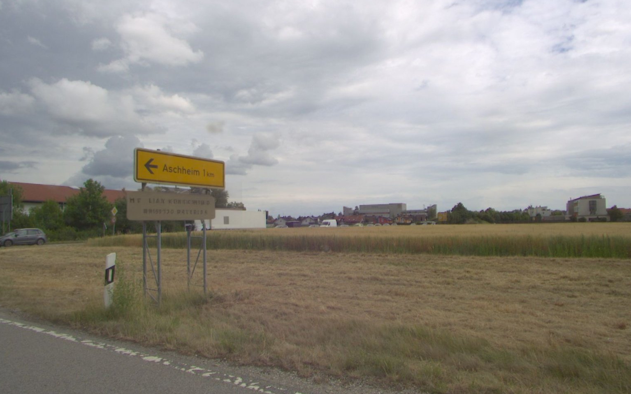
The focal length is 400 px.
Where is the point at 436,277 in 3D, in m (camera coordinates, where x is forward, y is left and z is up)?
(11.39, -3.43, -2.21)

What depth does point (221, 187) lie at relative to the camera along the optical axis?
885cm

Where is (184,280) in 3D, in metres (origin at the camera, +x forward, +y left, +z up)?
(12.05, 3.96, -2.41)

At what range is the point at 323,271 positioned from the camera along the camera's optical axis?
42.3ft

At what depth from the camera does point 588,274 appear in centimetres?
1121

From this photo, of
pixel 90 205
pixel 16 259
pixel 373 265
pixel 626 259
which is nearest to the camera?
pixel 373 265

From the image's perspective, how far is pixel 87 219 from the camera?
5447 cm

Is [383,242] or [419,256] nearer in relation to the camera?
[419,256]

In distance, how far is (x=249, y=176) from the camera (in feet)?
29.0

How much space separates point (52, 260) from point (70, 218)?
43.8 meters

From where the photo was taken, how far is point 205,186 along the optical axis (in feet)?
27.9

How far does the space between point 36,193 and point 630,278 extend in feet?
261

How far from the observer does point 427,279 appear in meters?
11.0

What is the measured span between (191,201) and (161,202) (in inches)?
27.3

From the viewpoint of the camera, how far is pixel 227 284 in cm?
1067

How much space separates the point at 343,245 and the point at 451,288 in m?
12.3

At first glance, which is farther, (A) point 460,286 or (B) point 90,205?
(B) point 90,205

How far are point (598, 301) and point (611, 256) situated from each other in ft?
34.0

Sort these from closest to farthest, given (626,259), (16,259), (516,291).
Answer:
(516,291) → (626,259) → (16,259)

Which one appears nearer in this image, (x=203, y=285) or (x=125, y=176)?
(x=125, y=176)

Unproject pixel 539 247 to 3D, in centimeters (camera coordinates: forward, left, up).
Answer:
(1805, -1003, -217)

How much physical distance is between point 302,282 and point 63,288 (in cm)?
599

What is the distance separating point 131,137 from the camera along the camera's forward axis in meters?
7.32
